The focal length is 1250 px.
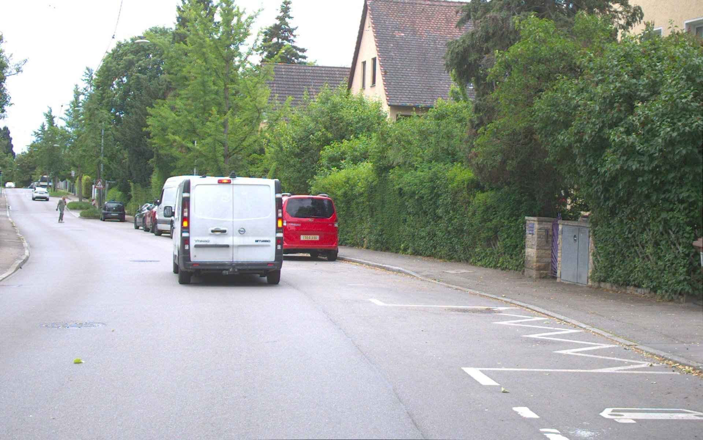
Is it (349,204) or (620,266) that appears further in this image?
(349,204)

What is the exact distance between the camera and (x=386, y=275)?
27223 millimetres

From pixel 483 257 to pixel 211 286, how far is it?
9.10 metres

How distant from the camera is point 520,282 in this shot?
24183 millimetres

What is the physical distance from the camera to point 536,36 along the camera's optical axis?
23.4m

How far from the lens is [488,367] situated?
1223 cm

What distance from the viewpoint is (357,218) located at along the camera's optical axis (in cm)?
4058

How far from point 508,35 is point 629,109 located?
21.9 feet

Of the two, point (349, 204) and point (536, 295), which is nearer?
point (536, 295)

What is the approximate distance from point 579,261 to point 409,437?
611 inches

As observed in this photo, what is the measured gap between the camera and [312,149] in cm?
4838

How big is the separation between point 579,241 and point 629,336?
8.30 metres

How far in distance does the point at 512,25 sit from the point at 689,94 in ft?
21.1

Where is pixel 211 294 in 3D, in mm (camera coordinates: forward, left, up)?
(21367, 2337, -1337)

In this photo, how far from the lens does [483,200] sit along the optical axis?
2821 cm

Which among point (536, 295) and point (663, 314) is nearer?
point (663, 314)

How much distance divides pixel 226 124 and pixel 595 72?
4492 cm

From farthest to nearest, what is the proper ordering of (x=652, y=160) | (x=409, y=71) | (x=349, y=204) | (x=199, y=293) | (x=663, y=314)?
1. (x=409, y=71)
2. (x=349, y=204)
3. (x=199, y=293)
4. (x=652, y=160)
5. (x=663, y=314)

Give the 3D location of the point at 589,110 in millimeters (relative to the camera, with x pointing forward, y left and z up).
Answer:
(21196, -4059, 1764)

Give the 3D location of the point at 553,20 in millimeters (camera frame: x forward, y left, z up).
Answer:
(23273, -3784, 3590)

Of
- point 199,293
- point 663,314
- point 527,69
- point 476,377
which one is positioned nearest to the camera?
point 476,377

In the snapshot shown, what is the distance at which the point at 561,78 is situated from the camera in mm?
23062

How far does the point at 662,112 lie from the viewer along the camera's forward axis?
755 inches
